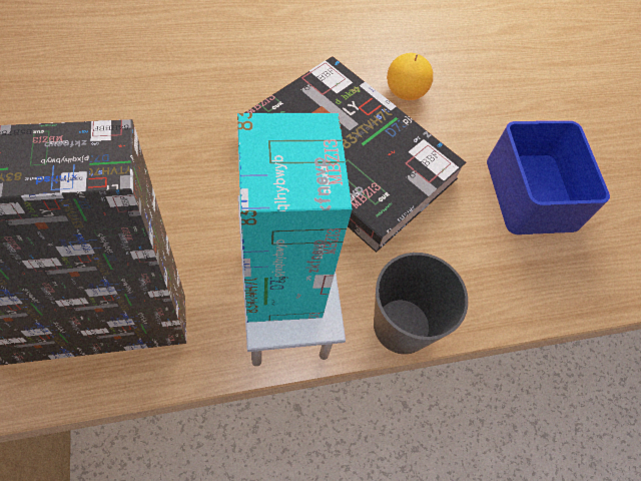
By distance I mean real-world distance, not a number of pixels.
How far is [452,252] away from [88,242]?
42.1 cm

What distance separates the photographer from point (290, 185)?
34.4 centimetres

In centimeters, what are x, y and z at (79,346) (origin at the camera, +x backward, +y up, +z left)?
(-53.4, -10.0, 22.8)

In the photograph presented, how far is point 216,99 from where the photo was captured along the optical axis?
73.5 cm

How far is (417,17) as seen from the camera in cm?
85.4

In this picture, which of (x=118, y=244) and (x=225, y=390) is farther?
(x=225, y=390)

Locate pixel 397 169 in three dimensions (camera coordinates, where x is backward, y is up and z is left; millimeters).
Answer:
(-663, 85, -92)

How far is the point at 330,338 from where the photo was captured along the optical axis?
0.494 m

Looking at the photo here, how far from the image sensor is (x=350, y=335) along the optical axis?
23.39 inches

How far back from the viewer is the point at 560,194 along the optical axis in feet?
2.327

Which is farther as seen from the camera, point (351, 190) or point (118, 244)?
point (351, 190)

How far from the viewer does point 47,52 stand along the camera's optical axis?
0.746m

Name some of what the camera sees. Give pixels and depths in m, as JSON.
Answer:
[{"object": "cup", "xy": [418, 302], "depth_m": 0.608}, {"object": "book", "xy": [374, 149], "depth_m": 0.675}, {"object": "box", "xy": [41, 243], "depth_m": 0.365}, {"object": "bin", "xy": [549, 177], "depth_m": 0.721}]

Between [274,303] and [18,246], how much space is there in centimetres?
19.0

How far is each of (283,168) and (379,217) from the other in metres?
0.293

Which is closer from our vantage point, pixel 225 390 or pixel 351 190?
pixel 225 390

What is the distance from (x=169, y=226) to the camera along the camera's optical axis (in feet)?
2.090

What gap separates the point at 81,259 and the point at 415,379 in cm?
110.4
